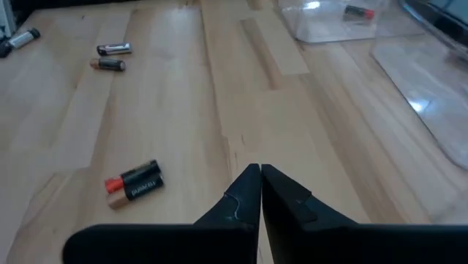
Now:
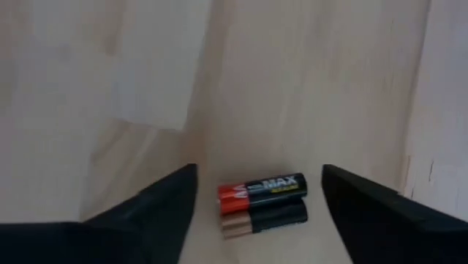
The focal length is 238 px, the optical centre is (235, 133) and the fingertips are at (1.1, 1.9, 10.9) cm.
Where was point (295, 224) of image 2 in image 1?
[156, 194]
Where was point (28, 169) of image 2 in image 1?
out of view
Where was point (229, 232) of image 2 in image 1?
[114, 205]
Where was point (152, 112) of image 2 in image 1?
[71, 163]
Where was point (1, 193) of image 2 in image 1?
out of view
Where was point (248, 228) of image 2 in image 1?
[125, 197]
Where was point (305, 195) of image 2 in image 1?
[157, 168]
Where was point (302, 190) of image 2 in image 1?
[153, 164]
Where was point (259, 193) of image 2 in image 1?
[128, 173]
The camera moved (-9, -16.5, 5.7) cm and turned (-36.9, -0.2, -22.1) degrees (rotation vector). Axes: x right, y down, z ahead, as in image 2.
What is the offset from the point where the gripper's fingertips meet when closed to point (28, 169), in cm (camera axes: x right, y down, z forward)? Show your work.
In image 1: out of view, so can't triangulate
Depth ≈ 12.6 cm
Right of the camera = (x − centre x) × depth / focal length = (28 − 235) × 12.6 / 238 = -11.0 cm
Down from the camera = (y − centre y) × depth / focal length = (169 − 133) × 12.6 / 238 = 1.9 cm
Offset = (right, down, depth) − fingertips = (-11.0, 1.9, 12.6) − (1.1, 1.9, 10.9) = (-12.1, 0.0, 1.7) cm
Between the fingers? no
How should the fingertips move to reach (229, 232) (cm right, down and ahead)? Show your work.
In image 1: (114, 205)
Lens distortion: small
With the camera's turn undone = (114, 205) rotated by (36.9, 0.2, 22.1) degrees = (117, -7)
Disparity in y = -7 − 232 = -239 px
Pixels from centre = -7 − 133 = -140 px
Depth = (focal length × move down − pixels from centre × move ahead) / disparity = (238 × (-16.5) − (-140) × 5.7) / (-239) = (-3927 − (-798)) / (-239) = -3129 / (-239) = 13.1 cm
Right of the camera = (x − centre x) × depth / focal length = (229 − 235) × 13.1 / 238 = -0.3 cm
Down from the camera = (y − centre y) × depth / focal length = (232 − 133) × 13.1 / 238 = 5.4 cm
Offset = (right, down, depth) − fingertips = (-0.3, 5.4, 13.1) − (1.1, 1.9, 10.9) = (-1.4, 3.5, 2.2) cm
Between the fingers? no
